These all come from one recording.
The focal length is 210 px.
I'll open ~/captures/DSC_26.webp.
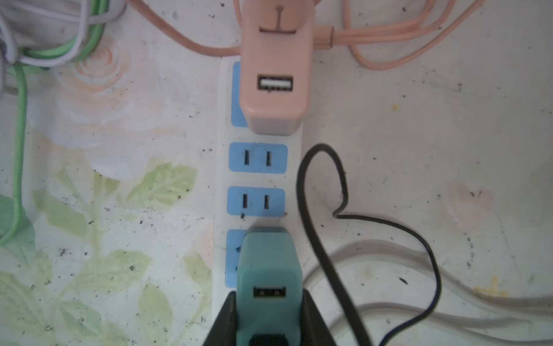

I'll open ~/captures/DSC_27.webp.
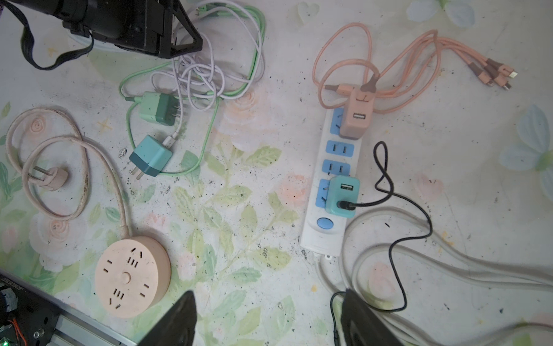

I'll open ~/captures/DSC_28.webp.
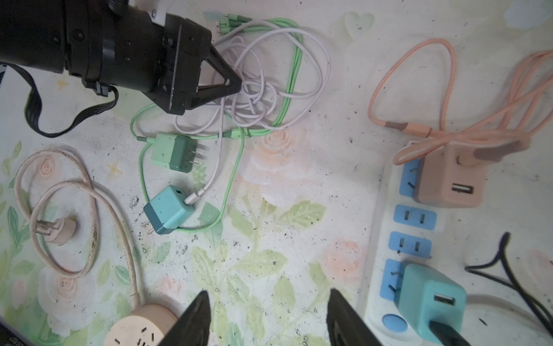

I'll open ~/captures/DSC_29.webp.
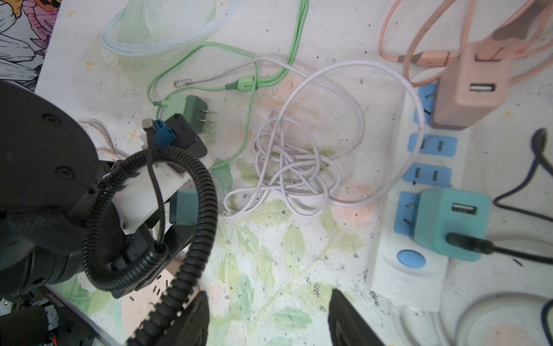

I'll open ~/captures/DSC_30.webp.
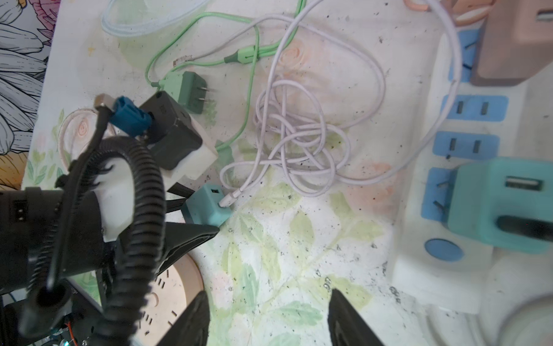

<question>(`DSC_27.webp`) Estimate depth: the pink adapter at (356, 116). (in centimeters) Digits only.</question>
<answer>22.8</answer>
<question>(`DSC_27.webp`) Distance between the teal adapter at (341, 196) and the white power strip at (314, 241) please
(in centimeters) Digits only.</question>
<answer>7.1</answer>
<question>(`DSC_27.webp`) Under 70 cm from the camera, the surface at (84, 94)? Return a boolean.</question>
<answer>True</answer>
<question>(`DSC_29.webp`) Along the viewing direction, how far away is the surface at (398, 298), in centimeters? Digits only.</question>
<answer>16.9</answer>
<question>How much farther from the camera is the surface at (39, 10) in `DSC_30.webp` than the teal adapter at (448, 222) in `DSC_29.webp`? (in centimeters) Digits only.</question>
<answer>30.8</answer>
